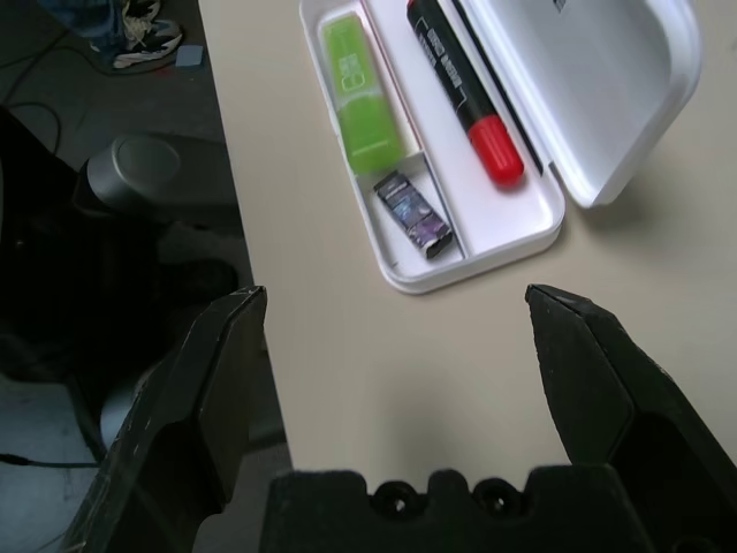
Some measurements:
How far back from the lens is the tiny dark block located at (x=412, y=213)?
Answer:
The tiny dark block located at (x=412, y=213) lies at roughly 213 mm from the camera.
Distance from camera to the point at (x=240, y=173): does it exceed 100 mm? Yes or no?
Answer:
Yes
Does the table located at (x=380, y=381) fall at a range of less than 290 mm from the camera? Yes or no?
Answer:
Yes
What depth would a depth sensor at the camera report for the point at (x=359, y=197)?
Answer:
Measured from the camera, the point at (x=359, y=197) is 227 mm away.
